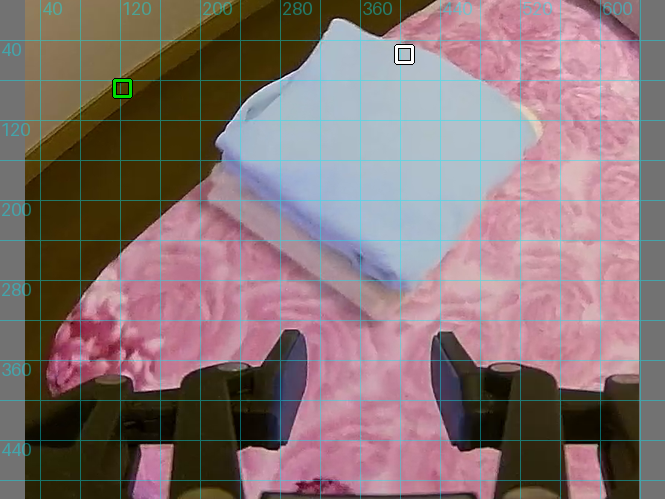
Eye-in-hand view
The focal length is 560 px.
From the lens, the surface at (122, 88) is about 1.488 m away.
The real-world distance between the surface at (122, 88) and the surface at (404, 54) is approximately 1.154 m.
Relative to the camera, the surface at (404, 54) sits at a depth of 0.598 m.
